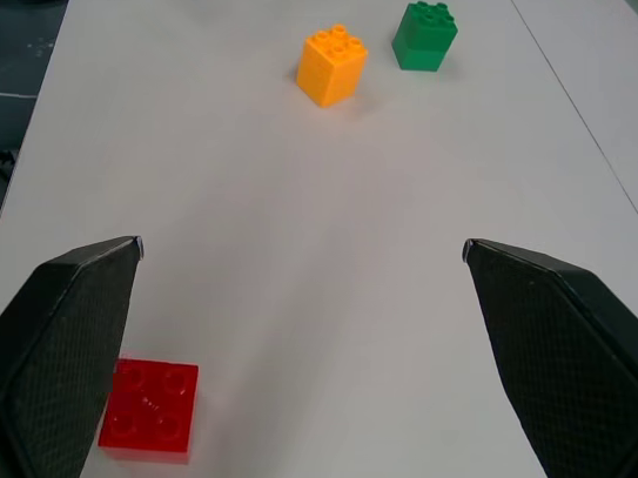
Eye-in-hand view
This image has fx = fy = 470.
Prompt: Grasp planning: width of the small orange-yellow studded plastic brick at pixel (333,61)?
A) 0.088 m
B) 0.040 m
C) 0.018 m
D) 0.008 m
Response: B

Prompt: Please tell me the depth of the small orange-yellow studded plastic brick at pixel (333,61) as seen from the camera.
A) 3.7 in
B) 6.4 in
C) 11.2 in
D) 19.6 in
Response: C

